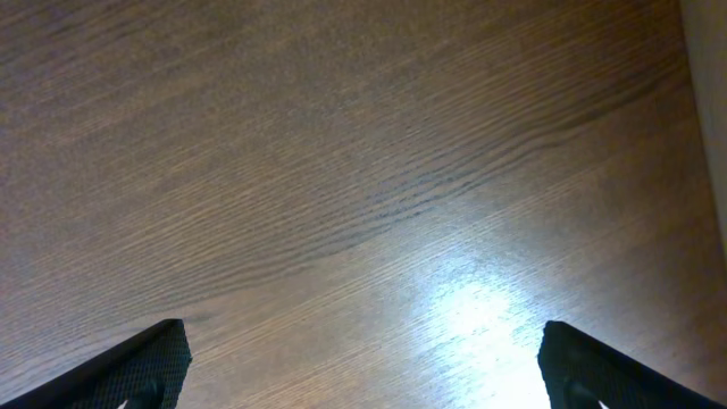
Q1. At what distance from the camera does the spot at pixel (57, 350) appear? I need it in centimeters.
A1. 23.8 centimeters

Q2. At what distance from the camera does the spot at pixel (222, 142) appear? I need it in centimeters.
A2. 22.2 centimeters

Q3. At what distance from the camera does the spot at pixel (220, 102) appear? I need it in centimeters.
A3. 21.7 centimeters

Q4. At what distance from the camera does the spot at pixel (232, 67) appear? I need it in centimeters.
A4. 21.3 centimeters

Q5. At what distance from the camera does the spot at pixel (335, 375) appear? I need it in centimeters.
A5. 27.0 centimeters

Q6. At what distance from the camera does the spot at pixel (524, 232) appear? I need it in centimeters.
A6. 26.5 centimeters

